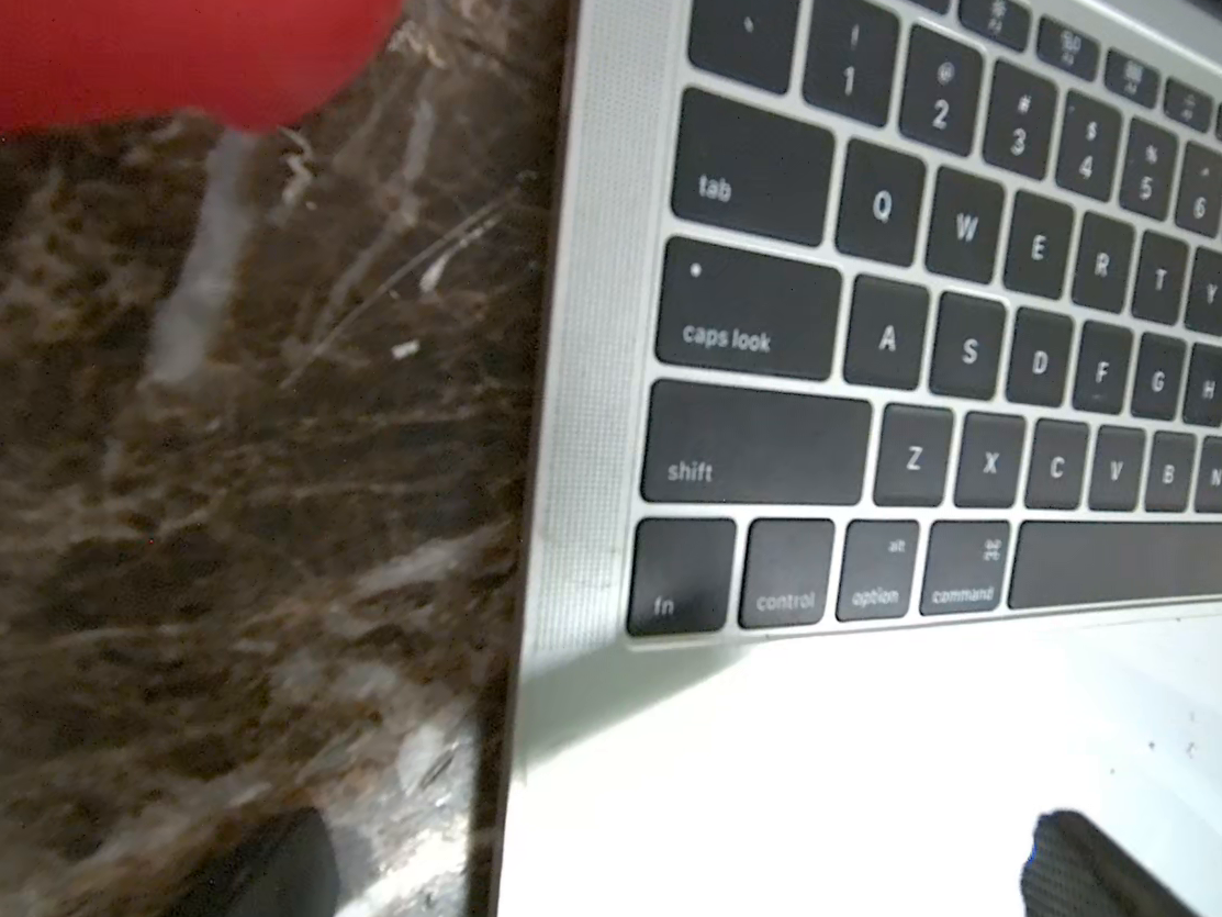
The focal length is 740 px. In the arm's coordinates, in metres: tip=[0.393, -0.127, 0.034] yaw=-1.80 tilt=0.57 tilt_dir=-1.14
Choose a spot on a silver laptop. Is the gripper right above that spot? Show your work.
Silver laptop: pixel (1035, 212)
Where the gripper would land: (618, 772)
Offset right in the picture ~ 0.079 m
Offset up in the picture ~ 0.080 m
Picture right, in the arm's axes = (cos(yaw), sin(yaw)) = (cos(-1.80), sin(-1.80)) = (-0.227, -0.974)
Picture up, in the arm's axes = (-sin(yaw), cos(yaw)) = (0.974, -0.227)
Move = offset right * picture right + offset up * picture up = 0.079 * (-0.227, -0.974) + 0.080 * (0.974, -0.227) = (0.060, -0.095) m
New position = tip + move = (0.393, -0.127) + (0.060, -0.095) = (0.453, -0.222) m
Distance to move = sqrt(0.060**2 + (-0.095)**2) = 0.112 m
Lined up (within 0.02 m)? 0.112 >= 0.02, so no
